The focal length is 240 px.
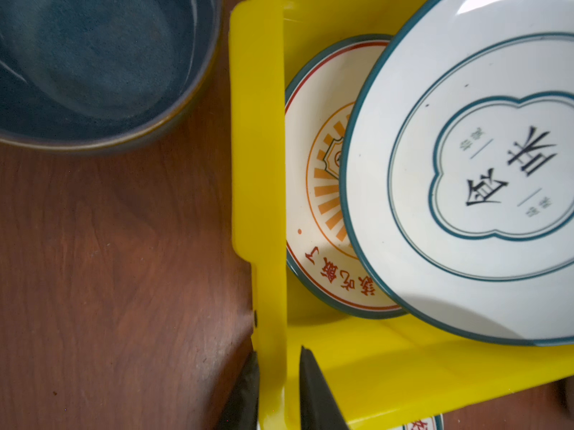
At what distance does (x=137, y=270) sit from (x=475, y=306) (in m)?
0.222

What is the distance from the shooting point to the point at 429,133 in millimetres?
142

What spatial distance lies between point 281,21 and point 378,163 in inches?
3.25

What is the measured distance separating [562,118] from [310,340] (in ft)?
0.621

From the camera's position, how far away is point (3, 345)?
0.144m

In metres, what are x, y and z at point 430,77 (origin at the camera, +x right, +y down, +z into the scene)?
(0.076, -0.068, 0.133)

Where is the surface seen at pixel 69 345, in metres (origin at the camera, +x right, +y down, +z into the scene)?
(-0.145, 0.082, 0.154)

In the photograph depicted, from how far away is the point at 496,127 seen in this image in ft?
0.468

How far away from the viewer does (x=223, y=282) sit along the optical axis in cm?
18.3

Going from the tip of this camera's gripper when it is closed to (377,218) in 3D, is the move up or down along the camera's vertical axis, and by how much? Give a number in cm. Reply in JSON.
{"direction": "up", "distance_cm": 5.2}

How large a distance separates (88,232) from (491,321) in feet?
0.853

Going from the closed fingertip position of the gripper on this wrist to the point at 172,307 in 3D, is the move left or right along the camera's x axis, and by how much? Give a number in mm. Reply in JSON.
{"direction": "left", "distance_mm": 81}

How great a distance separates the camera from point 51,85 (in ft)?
0.480

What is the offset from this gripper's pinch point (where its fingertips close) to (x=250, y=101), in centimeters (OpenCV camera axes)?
(-1.1, -9.6, 0.5)

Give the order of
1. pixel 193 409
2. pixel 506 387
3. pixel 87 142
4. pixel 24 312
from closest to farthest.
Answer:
pixel 87 142 < pixel 506 387 < pixel 24 312 < pixel 193 409

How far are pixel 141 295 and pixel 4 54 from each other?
0.501 feet

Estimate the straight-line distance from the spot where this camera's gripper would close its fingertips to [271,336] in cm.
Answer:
1.0

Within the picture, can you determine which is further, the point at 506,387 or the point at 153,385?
the point at 153,385

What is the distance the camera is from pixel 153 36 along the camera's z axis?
162 millimetres

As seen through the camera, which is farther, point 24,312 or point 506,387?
point 24,312

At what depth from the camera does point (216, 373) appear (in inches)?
7.16

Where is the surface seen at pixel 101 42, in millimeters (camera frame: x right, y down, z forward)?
(-118, -102, 154)

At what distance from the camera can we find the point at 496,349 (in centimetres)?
15.1

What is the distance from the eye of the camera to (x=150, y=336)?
16.8 centimetres

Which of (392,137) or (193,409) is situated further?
(193,409)

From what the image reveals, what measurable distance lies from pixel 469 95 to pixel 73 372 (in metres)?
0.292

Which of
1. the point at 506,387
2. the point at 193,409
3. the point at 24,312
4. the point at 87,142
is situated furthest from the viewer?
the point at 193,409
